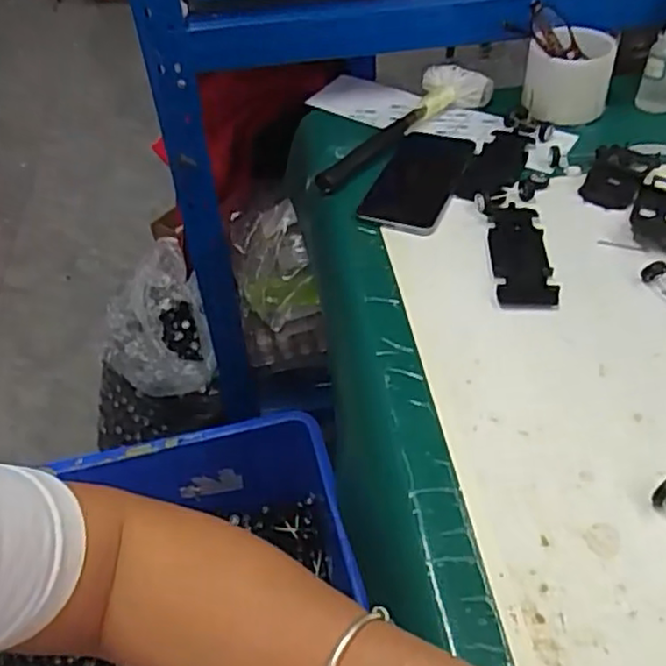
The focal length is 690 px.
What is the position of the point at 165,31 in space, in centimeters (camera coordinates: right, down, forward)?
(-17.7, -31.7, 70.9)

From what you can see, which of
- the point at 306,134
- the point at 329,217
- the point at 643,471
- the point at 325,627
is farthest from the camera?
the point at 306,134

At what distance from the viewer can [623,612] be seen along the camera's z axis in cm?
37.4

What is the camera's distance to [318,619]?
1.027ft

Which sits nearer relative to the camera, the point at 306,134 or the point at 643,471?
the point at 643,471

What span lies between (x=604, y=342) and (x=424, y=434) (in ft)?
0.52

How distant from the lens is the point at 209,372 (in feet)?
3.98

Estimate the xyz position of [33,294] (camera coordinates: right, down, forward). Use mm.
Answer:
(-791, -104, 1799)

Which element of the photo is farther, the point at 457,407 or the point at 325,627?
the point at 457,407

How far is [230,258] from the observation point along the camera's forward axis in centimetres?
92.3

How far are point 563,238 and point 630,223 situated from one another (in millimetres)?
65

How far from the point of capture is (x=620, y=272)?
0.56 meters

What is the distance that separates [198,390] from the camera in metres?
1.23

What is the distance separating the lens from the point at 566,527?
41.0cm

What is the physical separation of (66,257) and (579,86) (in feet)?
5.14

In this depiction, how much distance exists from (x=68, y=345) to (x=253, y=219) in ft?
2.81

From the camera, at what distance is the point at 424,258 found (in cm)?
59.9

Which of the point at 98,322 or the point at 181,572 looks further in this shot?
the point at 98,322

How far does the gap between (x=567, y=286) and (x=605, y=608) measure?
0.26m

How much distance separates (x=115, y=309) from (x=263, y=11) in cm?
74.4

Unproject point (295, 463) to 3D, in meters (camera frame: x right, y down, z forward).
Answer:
(-0.053, 0.182, 0.969)

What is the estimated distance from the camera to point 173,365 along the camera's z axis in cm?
117.4

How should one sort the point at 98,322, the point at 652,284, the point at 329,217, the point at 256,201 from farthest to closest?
the point at 98,322 > the point at 256,201 > the point at 329,217 > the point at 652,284
